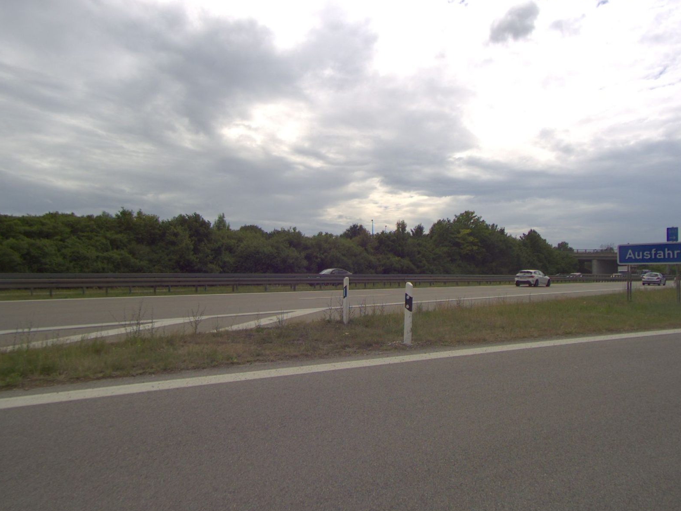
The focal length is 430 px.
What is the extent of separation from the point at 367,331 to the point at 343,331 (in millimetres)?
501

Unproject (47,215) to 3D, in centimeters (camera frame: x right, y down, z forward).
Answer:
(-2546, -337, 3574)

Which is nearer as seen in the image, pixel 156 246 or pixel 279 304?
pixel 279 304

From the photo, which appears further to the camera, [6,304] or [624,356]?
[6,304]

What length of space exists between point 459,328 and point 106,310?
29.1ft

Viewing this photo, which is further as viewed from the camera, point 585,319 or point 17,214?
point 17,214

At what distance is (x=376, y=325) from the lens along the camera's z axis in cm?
915

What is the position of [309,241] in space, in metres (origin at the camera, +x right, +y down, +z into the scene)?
(-4.00, -1.79, 54.85)

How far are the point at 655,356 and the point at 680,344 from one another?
4.93 feet

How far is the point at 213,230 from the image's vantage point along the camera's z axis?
46832 millimetres

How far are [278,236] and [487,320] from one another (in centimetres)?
4871

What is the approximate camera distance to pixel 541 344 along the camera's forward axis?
7901 millimetres

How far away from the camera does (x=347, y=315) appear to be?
32.7 feet

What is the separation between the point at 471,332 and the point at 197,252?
34.7 metres

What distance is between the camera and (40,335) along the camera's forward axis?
7.30m

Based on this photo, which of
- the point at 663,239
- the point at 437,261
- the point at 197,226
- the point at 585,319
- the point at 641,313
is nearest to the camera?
the point at 585,319

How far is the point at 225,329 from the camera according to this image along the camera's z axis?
8.15 m

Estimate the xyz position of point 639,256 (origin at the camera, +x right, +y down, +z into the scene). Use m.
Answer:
(14.43, 0.04, 21.33)

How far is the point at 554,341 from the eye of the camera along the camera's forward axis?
26.7 feet

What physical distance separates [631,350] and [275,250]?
41.0m

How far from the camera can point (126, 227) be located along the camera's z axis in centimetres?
3859

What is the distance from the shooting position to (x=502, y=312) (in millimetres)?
12446

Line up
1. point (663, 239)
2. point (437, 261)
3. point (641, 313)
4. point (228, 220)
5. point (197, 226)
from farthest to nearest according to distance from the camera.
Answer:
1. point (437, 261)
2. point (228, 220)
3. point (197, 226)
4. point (663, 239)
5. point (641, 313)
